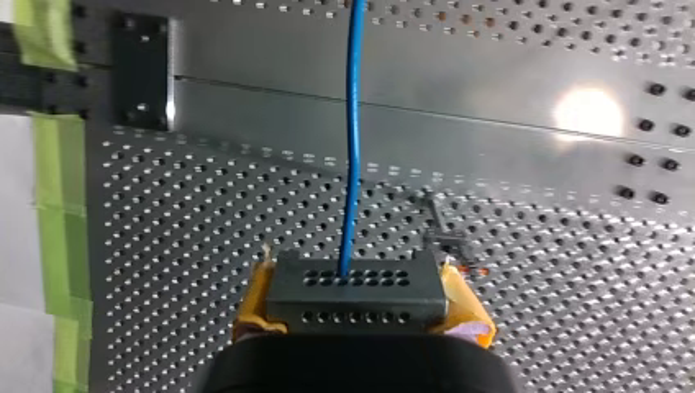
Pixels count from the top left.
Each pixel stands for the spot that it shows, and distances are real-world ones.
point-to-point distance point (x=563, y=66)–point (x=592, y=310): 23.2 centimetres
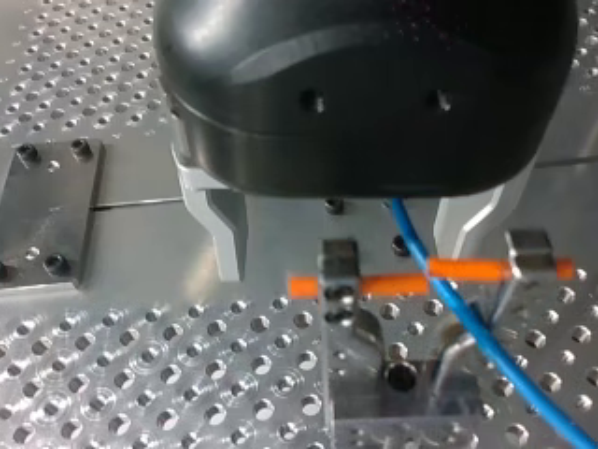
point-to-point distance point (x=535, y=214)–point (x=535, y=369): 8.5 centimetres
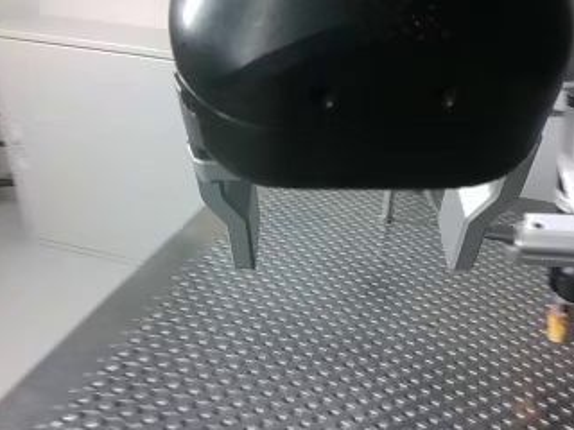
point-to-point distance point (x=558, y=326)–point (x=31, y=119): 164.7 centimetres
